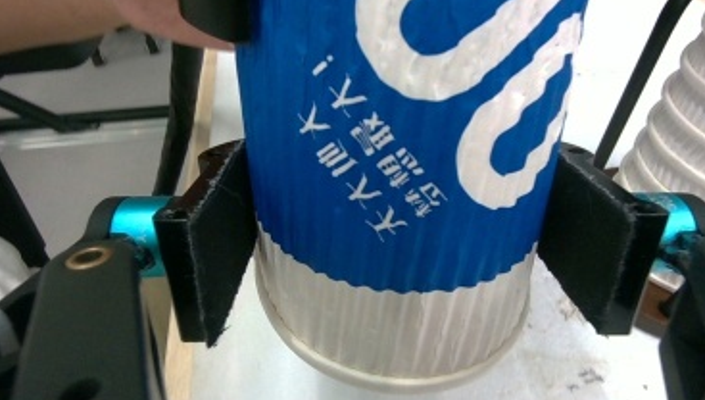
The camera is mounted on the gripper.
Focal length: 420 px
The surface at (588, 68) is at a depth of 34.5 centimeters.
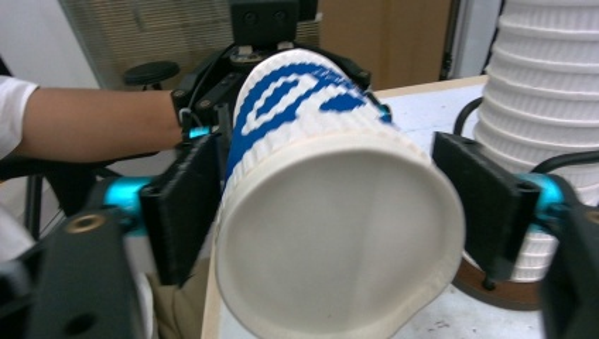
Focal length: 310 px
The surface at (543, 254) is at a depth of 20.9 centimeters.
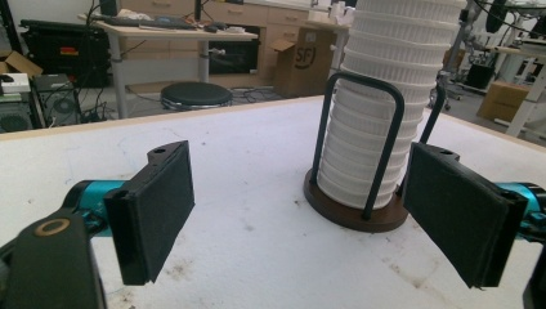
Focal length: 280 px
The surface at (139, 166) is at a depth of 29.9 centimeters.
